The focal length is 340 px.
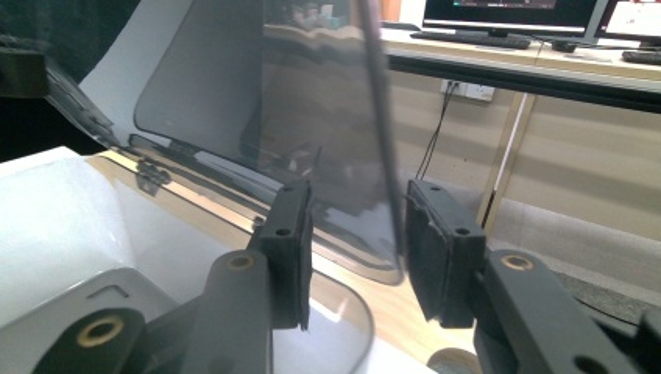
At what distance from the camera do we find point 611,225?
3.627ft

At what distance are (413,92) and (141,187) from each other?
117.7 cm

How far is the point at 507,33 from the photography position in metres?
1.339

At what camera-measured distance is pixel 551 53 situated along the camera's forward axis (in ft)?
3.534

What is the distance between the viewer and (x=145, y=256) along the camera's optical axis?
0.818ft

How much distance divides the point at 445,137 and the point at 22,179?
1.226m

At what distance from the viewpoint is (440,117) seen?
1.225m

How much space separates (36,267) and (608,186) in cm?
136.8

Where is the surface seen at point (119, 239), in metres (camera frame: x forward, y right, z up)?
(0.258, -0.161, -0.041)

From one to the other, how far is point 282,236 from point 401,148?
4.395ft

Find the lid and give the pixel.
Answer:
[312,102]

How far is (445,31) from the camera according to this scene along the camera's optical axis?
1452 mm

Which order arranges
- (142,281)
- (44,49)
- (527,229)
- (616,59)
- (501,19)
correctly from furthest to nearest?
(527,229), (501,19), (616,59), (142,281), (44,49)

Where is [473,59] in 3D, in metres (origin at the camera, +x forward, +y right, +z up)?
(0.995, 0.423, 0.373)

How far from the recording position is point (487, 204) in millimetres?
1286

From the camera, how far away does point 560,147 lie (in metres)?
1.091

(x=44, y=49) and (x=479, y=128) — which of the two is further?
(x=479, y=128)

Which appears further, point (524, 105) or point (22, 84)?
point (524, 105)
